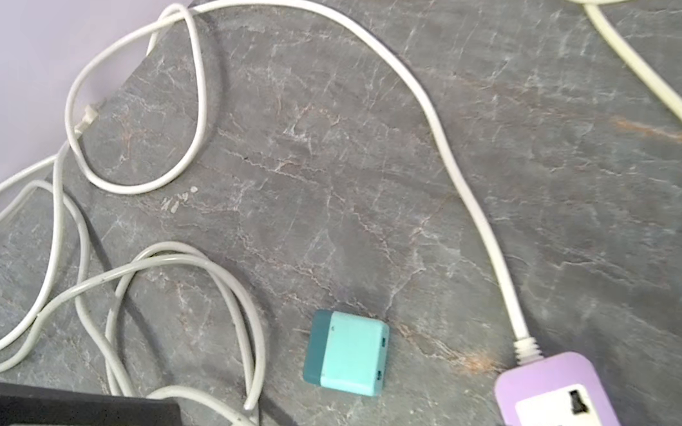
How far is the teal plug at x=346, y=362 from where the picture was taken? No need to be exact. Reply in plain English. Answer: About 26cm from the camera.
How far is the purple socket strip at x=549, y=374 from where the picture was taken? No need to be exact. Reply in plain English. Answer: About 22cm from the camera.
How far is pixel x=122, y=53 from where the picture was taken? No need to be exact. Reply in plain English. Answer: About 47cm from the camera.
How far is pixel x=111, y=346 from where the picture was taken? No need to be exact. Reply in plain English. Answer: About 32cm from the camera.
